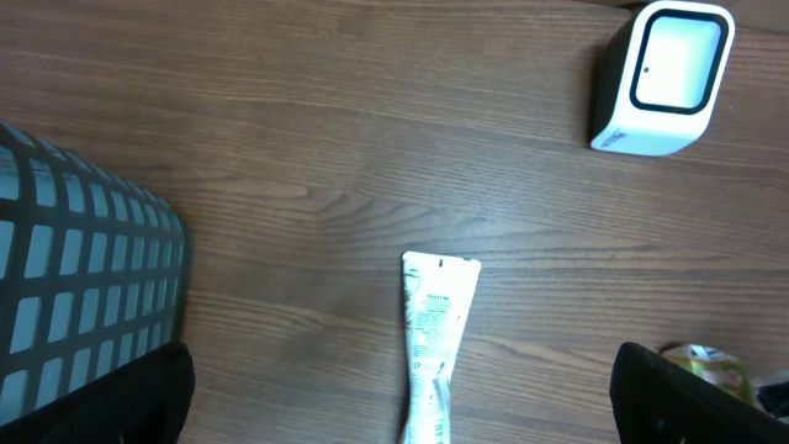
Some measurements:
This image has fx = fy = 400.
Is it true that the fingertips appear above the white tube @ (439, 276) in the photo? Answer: no
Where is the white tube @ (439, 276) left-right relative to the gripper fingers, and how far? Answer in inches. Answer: 1.6 inches right
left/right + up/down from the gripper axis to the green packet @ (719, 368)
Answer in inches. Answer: 12.4 inches right; 8.8 inches down
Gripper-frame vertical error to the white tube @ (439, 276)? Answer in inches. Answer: 5.8 inches down
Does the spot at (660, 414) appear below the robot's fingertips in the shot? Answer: yes
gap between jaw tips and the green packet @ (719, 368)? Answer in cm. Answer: 44.2 centimeters
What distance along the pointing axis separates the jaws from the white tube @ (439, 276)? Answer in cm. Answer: 25.9 centimeters
